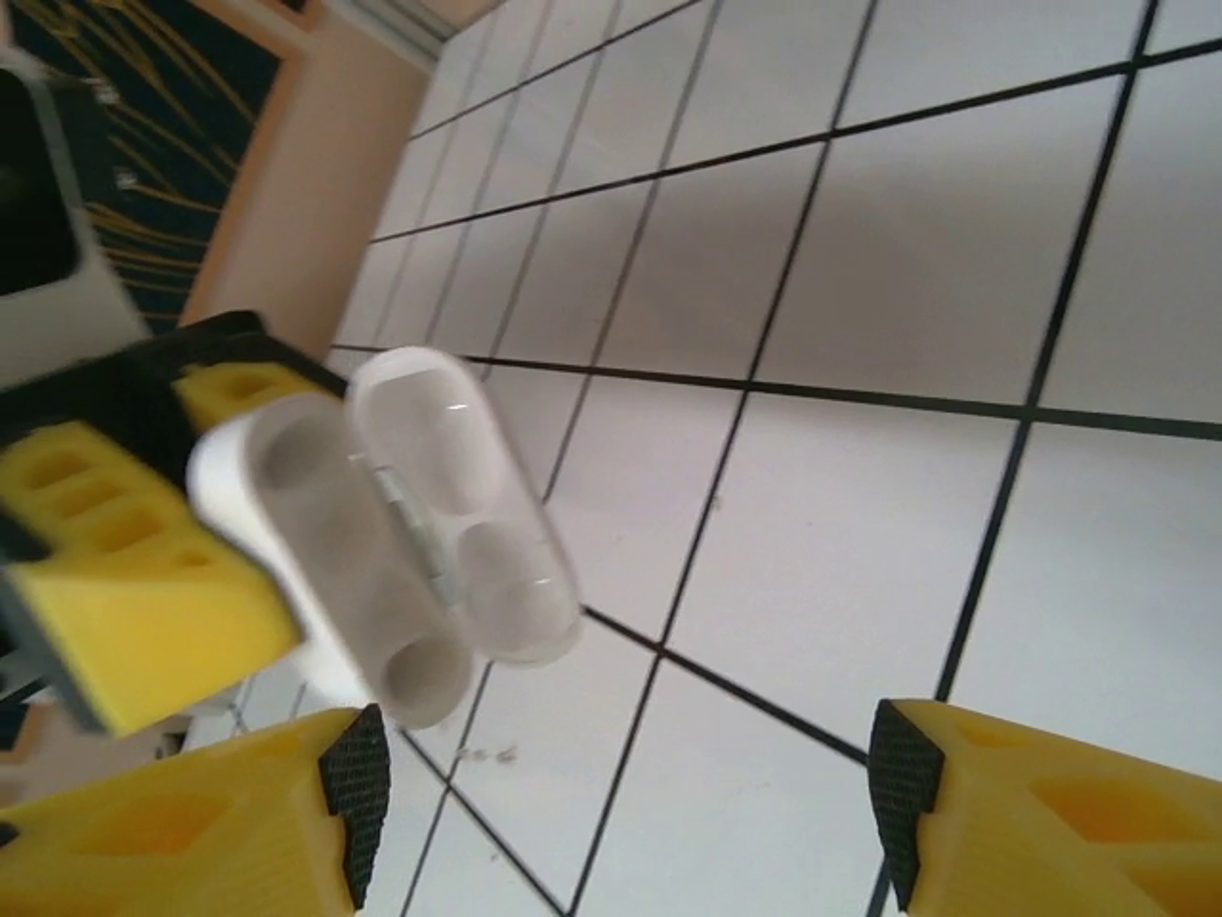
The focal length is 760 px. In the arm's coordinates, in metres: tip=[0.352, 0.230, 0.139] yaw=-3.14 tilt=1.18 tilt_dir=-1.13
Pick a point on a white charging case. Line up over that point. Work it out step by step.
White charging case: at (401, 535)
Going straight down, the gripper lands at: (1037, 808)
Offset right in the picture ≈ -0.037 m
Offset up in the picture ≈ 0.036 m
Picture right, in the arm's axes = (cos(yaw), sin(yaw)) = (cos(-3.14), sin(-3.14)) = (-1.000, -0.002)
Picture up, in the arm's axes = (-sin(yaw), cos(yaw)) = (0.002, -1.000)
Move = offset right × picture right + offset up × picture up = -0.037 × (-1.000, -0.002) + 0.036 × (0.002, -1.000) = (0.037, -0.036) m
New position = tip + move = (0.352, 0.230) + (0.037, -0.036) = (0.389, 0.194) m
Length of the move = √(0.037² + (-0.036)²) = 0.052 m
Lined up to begin with (within 0.02 m)? 0.052 ≥ 0.02, so no
